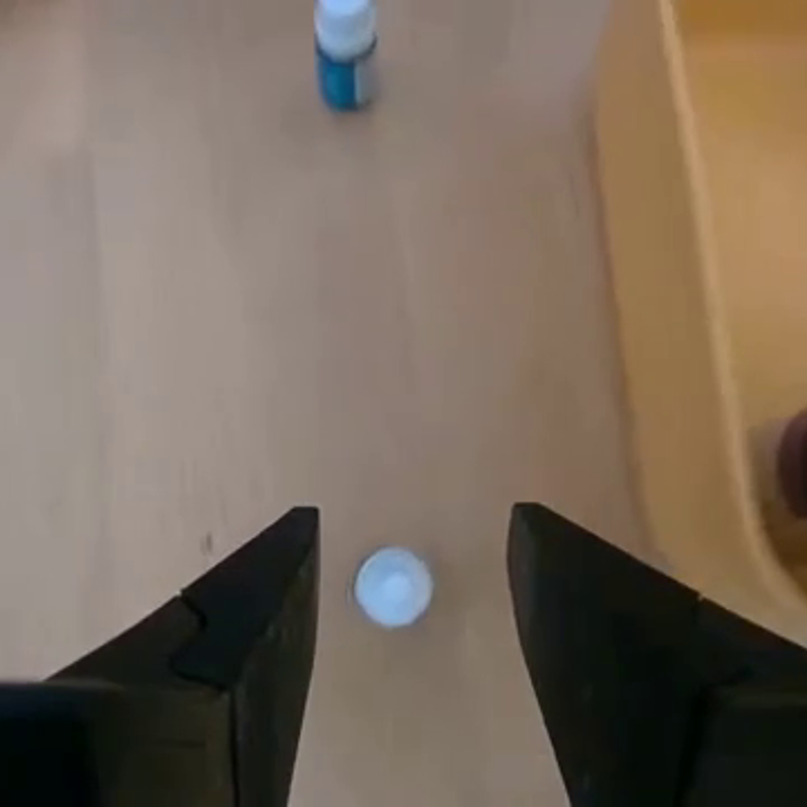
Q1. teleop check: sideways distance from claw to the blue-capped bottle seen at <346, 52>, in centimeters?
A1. Measured sideways from the fingers, the position of the blue-capped bottle seen at <346, 52> is 1.4 centimeters left.

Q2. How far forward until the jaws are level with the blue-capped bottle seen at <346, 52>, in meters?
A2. In the gripper's forward direction, the gap from the tips to the blue-capped bottle seen at <346, 52> measures 0.141 meters.

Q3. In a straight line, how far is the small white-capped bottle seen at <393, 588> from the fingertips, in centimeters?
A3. The separation between the fingertips and the small white-capped bottle seen at <393, 588> measures 5.7 centimeters.

